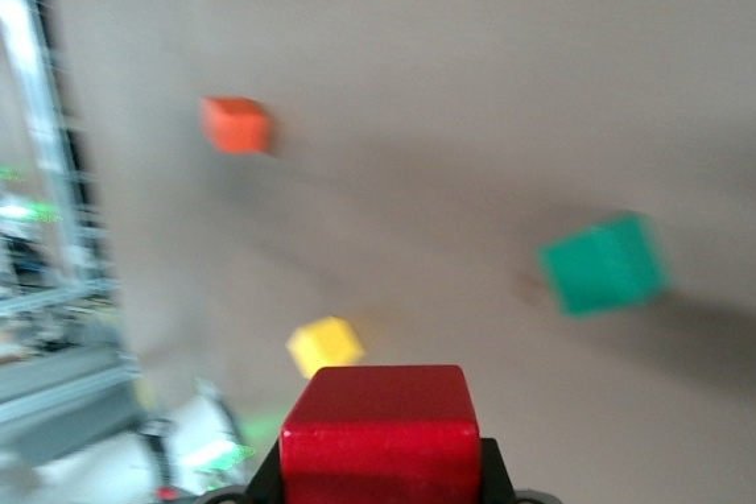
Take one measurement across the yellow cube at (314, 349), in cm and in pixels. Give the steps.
Physical size: about 7.8 cm
Endpoints: (293, 357), (355, 335)
Apparent size = sqrt((355 - 293)^2 + (357 - 335)^2) = 66 px
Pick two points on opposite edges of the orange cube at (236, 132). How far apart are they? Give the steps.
Physical size: about 6.8 cm
Endpoints: (236, 96), (236, 152)
Apparent size = 152 - 96 = 56 px
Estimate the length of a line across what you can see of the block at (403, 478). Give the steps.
Physical size: about 4.8 cm
Endpoints: (284, 478), (479, 478)
Apparent size = 479 - 284 = 195 px
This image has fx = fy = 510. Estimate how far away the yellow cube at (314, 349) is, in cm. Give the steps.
Distance = focal length * physical size / apparent size = 510 * 7.8 / 66 = 60.3 cm
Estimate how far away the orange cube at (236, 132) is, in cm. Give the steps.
Distance = focal length * physical size / apparent size = 510 * 6.8 / 56 = 61.9 cm
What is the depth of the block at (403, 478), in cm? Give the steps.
Distance = focal length * physical size / apparent size = 510 * 4.8 / 195 = 12.6 cm
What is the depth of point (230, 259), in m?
0.803
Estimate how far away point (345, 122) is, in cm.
51.0
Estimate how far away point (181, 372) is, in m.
1.179
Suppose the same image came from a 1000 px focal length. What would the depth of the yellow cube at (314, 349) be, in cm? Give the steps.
Distance = focal length * physical size / apparent size = 1000 * 7.8 / 66 = 118.2 cm
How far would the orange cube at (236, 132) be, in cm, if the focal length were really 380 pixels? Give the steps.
Distance = focal length * physical size / apparent size = 380 * 6.8 / 56 = 46.1 cm
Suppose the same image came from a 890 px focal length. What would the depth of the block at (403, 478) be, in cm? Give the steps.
Distance = focal length * physical size / apparent size = 890 * 4.8 / 195 = 21.9 cm
